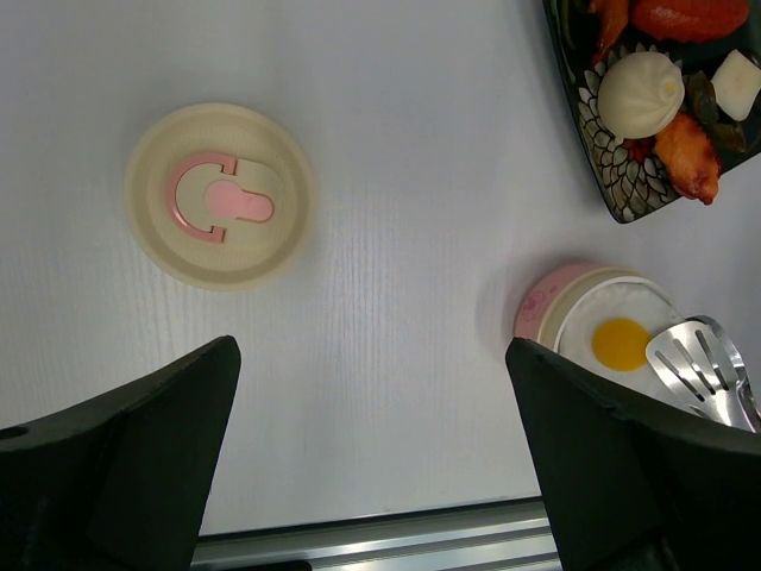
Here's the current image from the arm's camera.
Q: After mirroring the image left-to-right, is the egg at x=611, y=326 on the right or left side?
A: left
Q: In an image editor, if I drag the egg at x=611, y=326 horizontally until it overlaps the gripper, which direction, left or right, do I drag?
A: left
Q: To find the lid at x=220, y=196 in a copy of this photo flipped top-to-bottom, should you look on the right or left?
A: left
